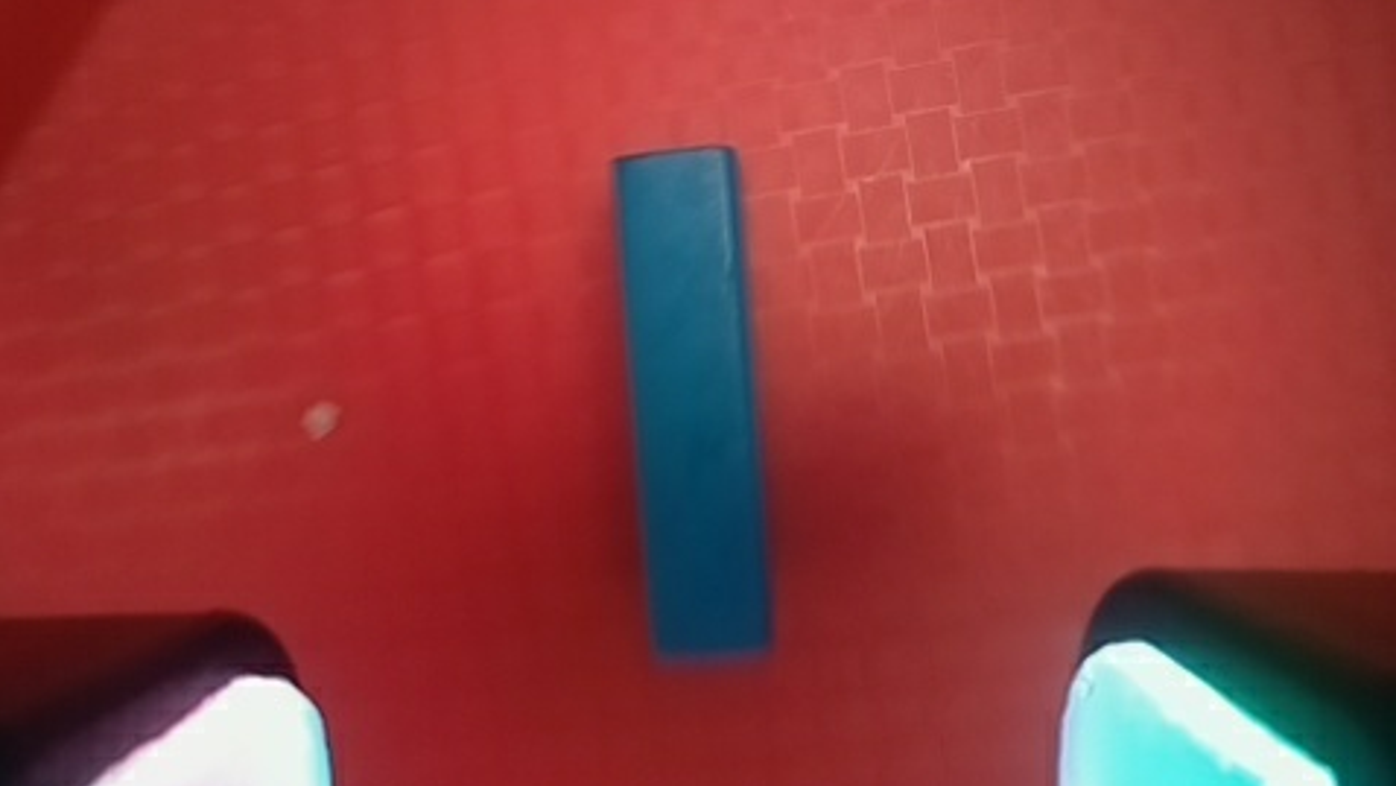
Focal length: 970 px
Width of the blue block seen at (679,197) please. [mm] Around 15 mm across.
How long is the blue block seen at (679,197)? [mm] I'd guess 59 mm.
